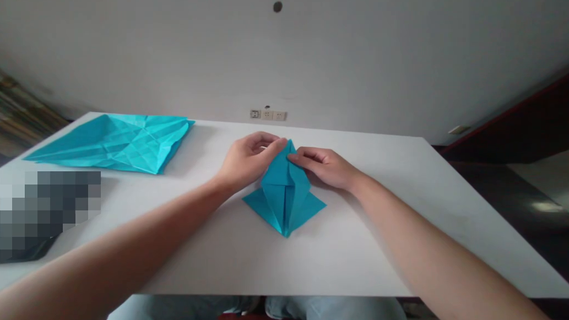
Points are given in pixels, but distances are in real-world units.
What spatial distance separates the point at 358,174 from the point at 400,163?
0.697 ft

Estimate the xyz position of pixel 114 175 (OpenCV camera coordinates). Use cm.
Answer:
(-29.2, 3.5, 26.5)

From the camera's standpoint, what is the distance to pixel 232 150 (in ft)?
0.805

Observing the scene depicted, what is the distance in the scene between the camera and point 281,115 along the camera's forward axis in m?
1.268

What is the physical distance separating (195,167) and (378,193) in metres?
0.320

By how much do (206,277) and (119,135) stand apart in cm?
40.1

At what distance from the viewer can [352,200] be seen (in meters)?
0.311

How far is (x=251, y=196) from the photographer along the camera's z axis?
28.6 centimetres

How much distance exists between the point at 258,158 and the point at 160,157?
209 millimetres

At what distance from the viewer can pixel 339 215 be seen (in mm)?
279

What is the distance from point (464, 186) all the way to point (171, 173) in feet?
1.932

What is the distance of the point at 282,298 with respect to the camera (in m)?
0.514

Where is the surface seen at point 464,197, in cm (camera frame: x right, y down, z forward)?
(35.2, 9.9, 35.6)

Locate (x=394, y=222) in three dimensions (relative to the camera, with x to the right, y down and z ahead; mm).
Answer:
(150, 113, 235)

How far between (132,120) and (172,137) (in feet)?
0.423

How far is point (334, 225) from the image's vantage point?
0.861 feet

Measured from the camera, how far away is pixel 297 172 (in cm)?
28.5

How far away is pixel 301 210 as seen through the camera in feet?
0.865
